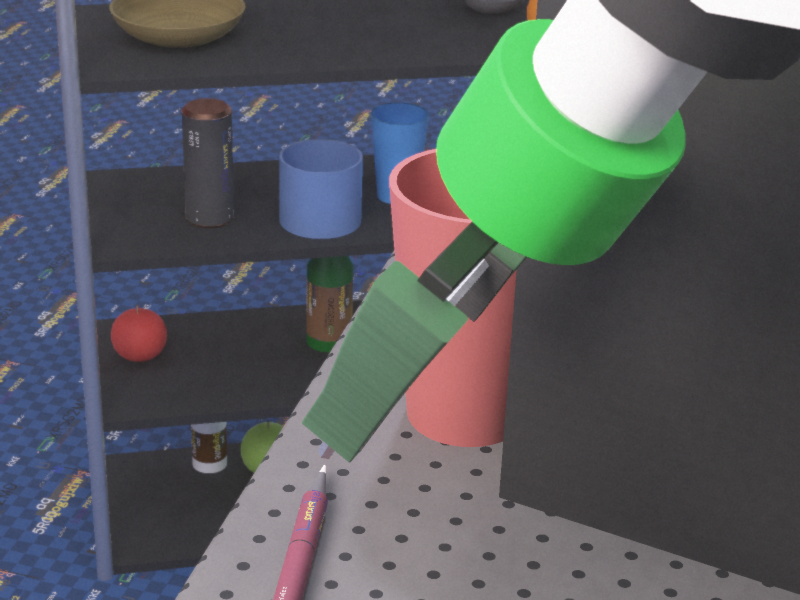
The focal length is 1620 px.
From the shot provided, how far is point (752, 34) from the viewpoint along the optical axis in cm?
39.6

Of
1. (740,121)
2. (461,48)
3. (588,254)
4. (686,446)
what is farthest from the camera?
(461,48)

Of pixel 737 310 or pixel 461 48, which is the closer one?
pixel 737 310

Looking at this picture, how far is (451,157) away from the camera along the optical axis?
0.47 m

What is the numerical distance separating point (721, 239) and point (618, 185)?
137 millimetres

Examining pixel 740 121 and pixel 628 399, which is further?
pixel 628 399

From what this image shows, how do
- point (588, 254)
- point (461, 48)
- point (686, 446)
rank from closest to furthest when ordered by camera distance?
point (588, 254) → point (686, 446) → point (461, 48)

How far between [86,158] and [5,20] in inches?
29.95

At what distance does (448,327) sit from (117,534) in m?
1.56

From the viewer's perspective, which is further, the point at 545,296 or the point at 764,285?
the point at 545,296

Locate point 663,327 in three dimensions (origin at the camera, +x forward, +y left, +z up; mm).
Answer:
(597, -97, -10)

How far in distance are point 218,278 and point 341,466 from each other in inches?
73.61

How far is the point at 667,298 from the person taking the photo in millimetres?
591

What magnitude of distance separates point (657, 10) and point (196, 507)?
5.453 ft

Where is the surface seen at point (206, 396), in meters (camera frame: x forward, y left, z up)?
(1.845, 0.220, -0.110)

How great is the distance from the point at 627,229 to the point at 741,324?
0.05 m

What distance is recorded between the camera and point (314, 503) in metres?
0.64

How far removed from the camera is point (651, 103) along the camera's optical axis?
1.426 ft

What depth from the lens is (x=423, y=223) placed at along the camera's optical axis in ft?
2.11

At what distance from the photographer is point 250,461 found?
2.03m

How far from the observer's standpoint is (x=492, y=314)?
659mm

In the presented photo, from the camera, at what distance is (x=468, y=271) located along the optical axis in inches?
17.76

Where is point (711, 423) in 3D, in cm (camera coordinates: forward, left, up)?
(60.5, -11.6, -4.6)
